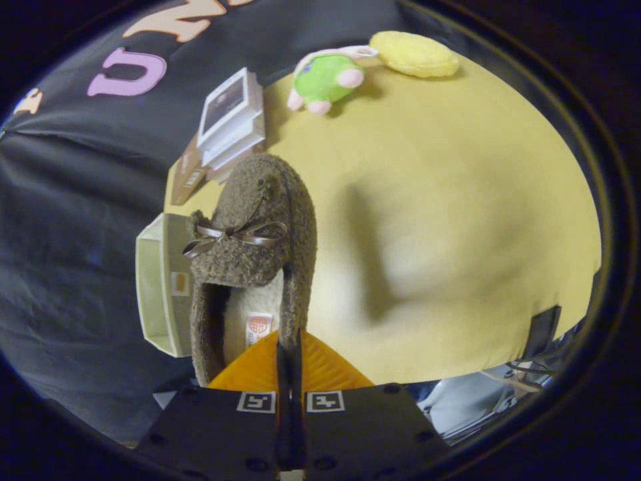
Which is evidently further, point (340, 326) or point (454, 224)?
point (340, 326)

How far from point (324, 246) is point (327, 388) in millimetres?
268

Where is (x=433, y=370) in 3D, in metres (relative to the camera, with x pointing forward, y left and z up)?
(0.225, -0.167, -0.203)

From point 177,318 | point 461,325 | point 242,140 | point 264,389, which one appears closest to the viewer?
point 264,389

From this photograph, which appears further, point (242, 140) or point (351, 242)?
point (242, 140)

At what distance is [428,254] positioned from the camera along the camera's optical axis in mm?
258

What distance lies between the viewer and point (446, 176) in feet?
0.83

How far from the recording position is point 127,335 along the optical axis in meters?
0.54

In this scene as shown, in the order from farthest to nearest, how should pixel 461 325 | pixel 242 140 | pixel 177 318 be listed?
1. pixel 242 140
2. pixel 177 318
3. pixel 461 325

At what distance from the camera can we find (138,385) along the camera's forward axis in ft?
1.51

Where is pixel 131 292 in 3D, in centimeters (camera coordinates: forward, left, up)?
(63.4, 77.9, -24.6)

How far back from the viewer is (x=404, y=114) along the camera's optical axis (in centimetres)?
28.5

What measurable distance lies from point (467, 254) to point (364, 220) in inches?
6.03

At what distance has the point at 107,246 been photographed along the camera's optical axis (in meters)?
0.59

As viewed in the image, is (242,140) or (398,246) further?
(242,140)

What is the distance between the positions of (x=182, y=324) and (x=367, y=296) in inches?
11.04

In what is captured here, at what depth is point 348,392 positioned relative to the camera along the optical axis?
0.07 meters

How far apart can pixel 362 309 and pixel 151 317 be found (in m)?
0.45

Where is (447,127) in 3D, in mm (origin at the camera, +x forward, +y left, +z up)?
(249, -201, 198)

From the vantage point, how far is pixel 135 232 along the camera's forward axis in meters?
0.72

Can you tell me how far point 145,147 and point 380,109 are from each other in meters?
1.05

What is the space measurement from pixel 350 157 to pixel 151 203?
978 millimetres

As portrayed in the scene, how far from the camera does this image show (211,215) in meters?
0.51
